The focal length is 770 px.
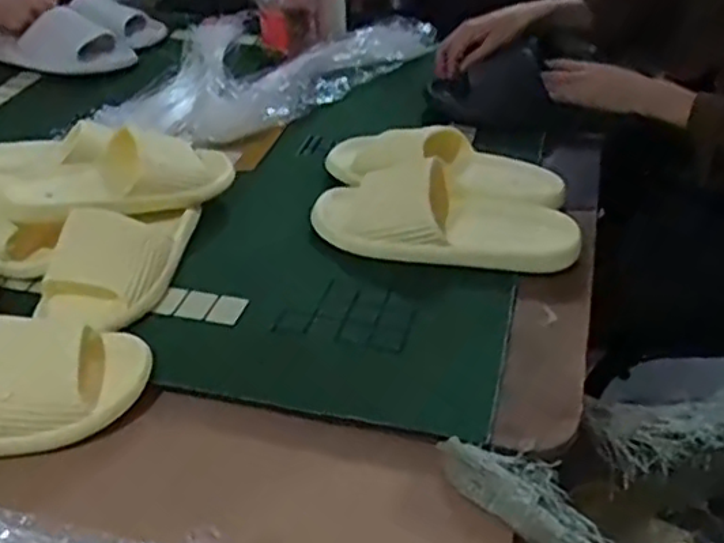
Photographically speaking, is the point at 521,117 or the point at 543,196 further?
the point at 521,117

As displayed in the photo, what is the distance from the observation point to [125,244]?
2.300 ft

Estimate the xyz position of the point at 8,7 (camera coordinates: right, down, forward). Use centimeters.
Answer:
(-53.4, -39.9, 115.6)

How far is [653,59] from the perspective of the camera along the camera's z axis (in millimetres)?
1180

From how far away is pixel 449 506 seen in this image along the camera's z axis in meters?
0.54

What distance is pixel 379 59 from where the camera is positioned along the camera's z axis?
114.1cm

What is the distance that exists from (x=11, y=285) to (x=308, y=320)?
0.994 ft

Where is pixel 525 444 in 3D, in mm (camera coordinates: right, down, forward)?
(122, 129, 583)

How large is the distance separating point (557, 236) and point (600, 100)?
15.25 inches

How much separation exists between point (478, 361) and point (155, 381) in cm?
27.4

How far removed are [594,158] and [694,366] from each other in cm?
30.2

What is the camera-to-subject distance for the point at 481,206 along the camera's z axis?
2.675 feet

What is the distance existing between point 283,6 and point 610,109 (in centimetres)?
49.0

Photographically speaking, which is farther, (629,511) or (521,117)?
(521,117)

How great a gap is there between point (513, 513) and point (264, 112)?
650 millimetres

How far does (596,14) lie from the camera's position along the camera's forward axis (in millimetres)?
1114

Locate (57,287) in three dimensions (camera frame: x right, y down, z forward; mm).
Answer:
(-279, 15, 704)

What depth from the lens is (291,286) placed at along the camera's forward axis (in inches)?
28.67

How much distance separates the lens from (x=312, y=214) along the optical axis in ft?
2.68

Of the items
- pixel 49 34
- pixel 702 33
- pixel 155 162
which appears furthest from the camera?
pixel 49 34

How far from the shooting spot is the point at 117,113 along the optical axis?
1.01 meters

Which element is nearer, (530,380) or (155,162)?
(530,380)

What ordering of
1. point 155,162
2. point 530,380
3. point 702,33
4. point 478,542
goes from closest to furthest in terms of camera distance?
point 478,542 → point 530,380 → point 155,162 → point 702,33
